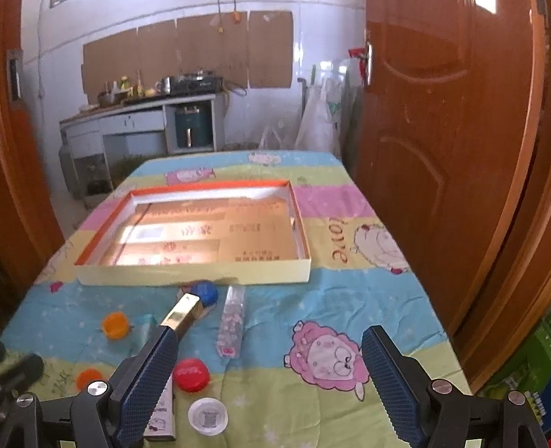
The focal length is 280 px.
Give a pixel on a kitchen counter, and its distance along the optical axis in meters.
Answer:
[139, 118], 1.612 meters

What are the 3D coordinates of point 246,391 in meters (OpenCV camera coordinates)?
(-0.024, 0.137, 0.203)

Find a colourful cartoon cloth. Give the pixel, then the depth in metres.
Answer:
(336, 352), 0.237 metres

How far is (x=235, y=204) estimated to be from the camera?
478mm

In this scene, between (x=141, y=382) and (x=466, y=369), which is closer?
(x=141, y=382)

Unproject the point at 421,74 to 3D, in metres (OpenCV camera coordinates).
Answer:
(0.401, -0.427, 0.632)

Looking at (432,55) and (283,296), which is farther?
(432,55)

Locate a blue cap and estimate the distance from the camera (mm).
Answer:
(205, 291), 289 mm

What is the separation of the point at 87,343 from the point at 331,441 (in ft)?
0.84

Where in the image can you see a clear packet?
[231, 322]

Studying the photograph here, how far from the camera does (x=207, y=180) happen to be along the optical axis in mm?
590

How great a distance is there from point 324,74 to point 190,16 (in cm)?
116.4

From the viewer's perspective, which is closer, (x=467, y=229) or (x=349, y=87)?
(x=467, y=229)

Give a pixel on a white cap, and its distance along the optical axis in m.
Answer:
[207, 415], 0.175 m

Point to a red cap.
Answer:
(191,374)

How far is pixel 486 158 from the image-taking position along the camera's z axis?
445mm

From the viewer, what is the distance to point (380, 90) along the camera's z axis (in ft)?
2.99

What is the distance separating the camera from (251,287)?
0.31 meters

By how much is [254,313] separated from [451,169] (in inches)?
22.58

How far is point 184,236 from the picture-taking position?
396mm

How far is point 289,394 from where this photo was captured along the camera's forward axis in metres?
0.20

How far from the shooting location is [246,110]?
2.10 m

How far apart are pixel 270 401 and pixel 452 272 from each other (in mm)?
575
